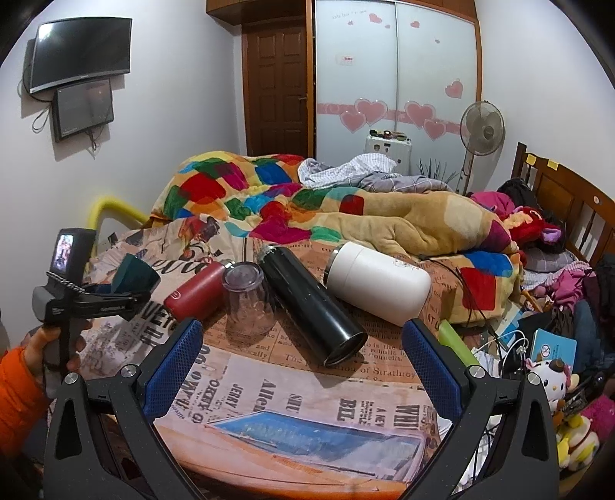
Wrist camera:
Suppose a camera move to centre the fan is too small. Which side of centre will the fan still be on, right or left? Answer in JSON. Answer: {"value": "right"}
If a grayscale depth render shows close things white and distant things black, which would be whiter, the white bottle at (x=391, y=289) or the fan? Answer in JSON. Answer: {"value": "the white bottle"}
